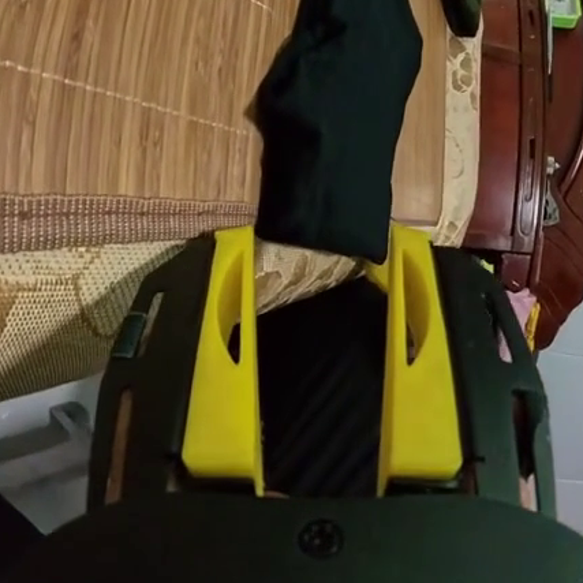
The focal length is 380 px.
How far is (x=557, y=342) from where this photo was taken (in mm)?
1136

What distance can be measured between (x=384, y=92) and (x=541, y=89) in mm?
1010

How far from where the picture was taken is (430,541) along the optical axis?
0.049m

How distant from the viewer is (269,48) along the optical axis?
0.155 metres

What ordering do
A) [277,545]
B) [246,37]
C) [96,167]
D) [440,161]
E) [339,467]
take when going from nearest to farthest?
[277,545], [96,167], [246,37], [339,467], [440,161]

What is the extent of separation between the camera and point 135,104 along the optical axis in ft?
0.341

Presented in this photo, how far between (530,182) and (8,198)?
118.7 cm

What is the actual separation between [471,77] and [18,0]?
3.589 ft

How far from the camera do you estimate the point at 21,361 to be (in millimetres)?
93

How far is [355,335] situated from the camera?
415 mm

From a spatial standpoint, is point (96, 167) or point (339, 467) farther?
point (339, 467)

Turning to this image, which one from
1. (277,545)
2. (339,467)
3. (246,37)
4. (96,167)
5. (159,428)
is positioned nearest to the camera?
(277,545)

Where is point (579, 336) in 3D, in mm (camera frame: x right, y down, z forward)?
(981, 186, 1102)

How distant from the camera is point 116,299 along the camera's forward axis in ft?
0.381

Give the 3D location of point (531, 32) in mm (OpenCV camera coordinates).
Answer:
(723, -762, 843)

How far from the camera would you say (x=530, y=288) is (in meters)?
1.016

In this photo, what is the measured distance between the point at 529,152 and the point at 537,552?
3.859 ft

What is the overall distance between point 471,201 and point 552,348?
25.60 inches

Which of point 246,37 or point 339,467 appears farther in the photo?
point 339,467

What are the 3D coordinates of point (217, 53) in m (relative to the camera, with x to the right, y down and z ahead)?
(-0.030, -0.090, 0.129)

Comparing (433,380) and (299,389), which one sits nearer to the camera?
(433,380)

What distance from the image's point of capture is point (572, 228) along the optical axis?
100.8 cm

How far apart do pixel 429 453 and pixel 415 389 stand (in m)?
0.014
